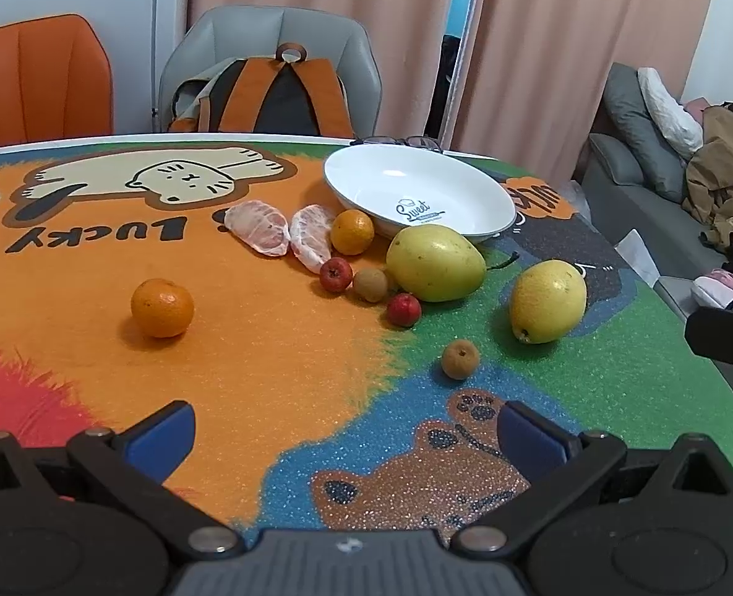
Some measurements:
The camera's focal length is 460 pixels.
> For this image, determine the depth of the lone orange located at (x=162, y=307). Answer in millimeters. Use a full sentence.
Seen from the camera, the lone orange located at (x=162, y=307) lies at a depth of 275 mm.
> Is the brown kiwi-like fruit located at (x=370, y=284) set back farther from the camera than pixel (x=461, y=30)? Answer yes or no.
No
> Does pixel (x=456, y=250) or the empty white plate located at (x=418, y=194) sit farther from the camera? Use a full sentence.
In this photo, of pixel (x=456, y=250) and the empty white plate located at (x=418, y=194), the more distant one is the empty white plate located at (x=418, y=194).
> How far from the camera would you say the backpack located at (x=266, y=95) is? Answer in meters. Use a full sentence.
The backpack located at (x=266, y=95) is at a depth of 0.810 m.
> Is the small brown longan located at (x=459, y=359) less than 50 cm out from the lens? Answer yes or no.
Yes
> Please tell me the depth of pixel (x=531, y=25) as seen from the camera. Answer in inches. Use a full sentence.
The estimated depth of pixel (x=531, y=25) from the camera is 61.0 in.
